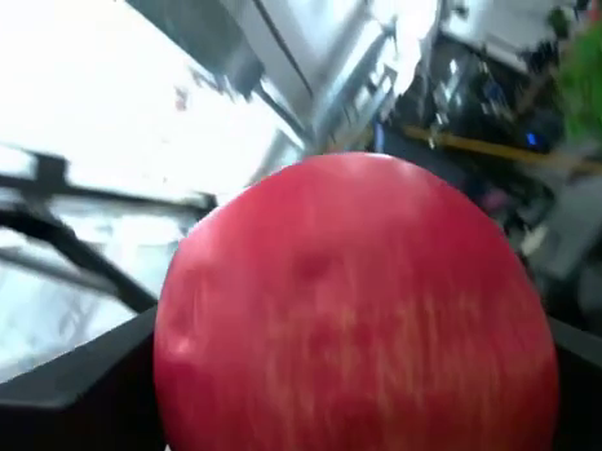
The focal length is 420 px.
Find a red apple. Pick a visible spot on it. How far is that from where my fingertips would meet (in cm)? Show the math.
Where the fingertips would meet: at (339, 306), depth ~ 10.9 cm
Red apple: at (355, 350), depth ~ 6.1 cm
Forward = object depth - fingertip depth = 6.1 - 10.9 = -4.8 cm
Right of the fingertips ~ -0.2 cm
Down from the fingertips ~ -0.2 cm
Straight-line distance = sqrt(forward**2 + right**2 + down**2) = sqrt((-4.8)**2 + (-0.2)**2 + (-0.2)**2) = 4.8 cm
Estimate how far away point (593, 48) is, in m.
0.441
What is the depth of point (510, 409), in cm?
6.2
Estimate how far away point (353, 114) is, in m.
4.577
